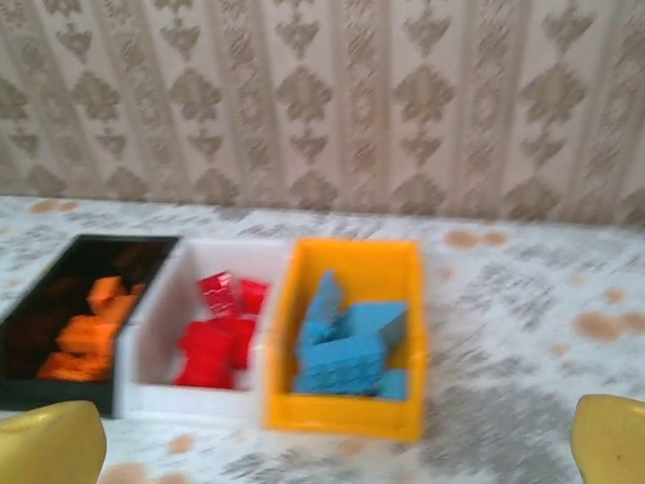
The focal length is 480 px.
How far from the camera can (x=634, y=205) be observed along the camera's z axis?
1.873 ft

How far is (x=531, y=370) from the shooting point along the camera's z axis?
42.0 cm

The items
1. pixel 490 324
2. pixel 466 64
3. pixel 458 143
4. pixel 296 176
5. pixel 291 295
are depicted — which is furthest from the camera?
pixel 296 176

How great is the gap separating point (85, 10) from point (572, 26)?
0.55m

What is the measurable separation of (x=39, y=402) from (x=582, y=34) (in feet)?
2.02

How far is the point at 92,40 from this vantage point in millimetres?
582

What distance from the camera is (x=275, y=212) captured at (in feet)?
2.17

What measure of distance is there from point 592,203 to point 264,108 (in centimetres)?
42.6

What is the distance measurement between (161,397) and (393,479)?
0.623ft

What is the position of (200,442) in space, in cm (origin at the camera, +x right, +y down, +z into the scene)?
(-10.1, 16.6, 39.2)

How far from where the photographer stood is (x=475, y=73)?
519 mm

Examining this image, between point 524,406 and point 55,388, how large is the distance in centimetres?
39.0

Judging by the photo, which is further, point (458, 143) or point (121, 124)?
point (121, 124)

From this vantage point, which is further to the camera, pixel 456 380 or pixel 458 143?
pixel 458 143

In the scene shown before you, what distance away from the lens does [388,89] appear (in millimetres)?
548

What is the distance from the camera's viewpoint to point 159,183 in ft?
2.27

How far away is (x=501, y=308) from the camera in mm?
484

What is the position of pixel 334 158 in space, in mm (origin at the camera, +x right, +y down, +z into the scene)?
(15, -108, 613)

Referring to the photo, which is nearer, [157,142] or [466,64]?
[466,64]

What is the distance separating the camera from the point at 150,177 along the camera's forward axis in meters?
0.69

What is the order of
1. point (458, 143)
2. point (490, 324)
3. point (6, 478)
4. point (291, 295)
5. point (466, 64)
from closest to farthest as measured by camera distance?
point (6, 478), point (291, 295), point (490, 324), point (466, 64), point (458, 143)

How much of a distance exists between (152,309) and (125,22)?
36.2cm

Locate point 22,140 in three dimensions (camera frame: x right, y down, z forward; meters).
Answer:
(-0.438, -0.149, 0.692)
